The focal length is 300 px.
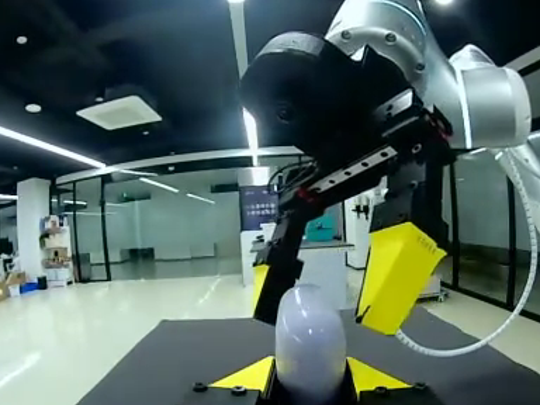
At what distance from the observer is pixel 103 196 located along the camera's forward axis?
5070mm

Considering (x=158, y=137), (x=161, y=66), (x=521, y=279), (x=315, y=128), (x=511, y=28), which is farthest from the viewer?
(x=158, y=137)

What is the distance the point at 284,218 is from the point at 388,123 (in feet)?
0.329

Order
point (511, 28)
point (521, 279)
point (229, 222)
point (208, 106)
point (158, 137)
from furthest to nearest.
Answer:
point (229, 222) > point (158, 137) > point (208, 106) > point (521, 279) > point (511, 28)

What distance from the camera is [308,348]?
84 millimetres

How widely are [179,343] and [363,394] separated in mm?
598

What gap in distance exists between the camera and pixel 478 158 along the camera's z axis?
2.750m

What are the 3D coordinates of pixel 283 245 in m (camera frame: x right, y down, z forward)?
(0.009, 0.028, 0.191)

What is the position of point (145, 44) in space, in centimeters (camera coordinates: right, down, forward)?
(-119.8, -149.4, 231.0)

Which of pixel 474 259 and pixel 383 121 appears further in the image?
pixel 474 259

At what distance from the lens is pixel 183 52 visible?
2544 millimetres

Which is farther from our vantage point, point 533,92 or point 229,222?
point 229,222

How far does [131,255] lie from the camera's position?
493.3 centimetres

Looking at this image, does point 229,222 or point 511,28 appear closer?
point 511,28

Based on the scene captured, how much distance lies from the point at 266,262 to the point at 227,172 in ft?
16.538

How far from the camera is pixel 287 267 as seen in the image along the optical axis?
0.614 ft

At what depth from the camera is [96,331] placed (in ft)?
7.918

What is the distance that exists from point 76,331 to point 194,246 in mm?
2695

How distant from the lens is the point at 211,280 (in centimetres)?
451.3

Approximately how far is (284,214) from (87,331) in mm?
3146

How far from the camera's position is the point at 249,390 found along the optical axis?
0.077 meters

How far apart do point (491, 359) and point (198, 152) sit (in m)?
5.225

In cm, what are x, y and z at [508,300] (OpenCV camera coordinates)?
(231.9, 88.8, 209.3)
